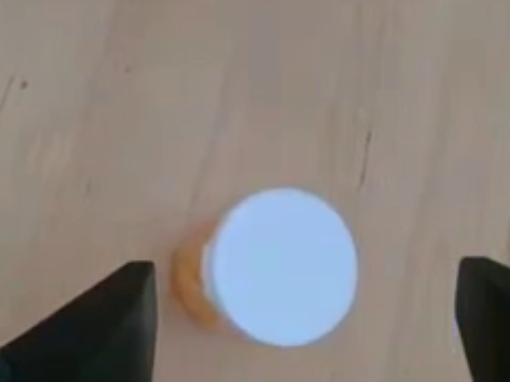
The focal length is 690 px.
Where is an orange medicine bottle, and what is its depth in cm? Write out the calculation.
Position in the image: (269, 269)
Edges: (228, 212), (317, 339)
Size in pixels = √((317 - 228)² + (339 - 212)²) = 155 px
Real size ≈ 4.5 cm
Distance = focal length × real size / size in pixels = 690 × 4.5 / 155 = 20.0 cm
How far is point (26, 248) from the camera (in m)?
0.239
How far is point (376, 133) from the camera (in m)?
0.292
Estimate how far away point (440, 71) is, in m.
0.307
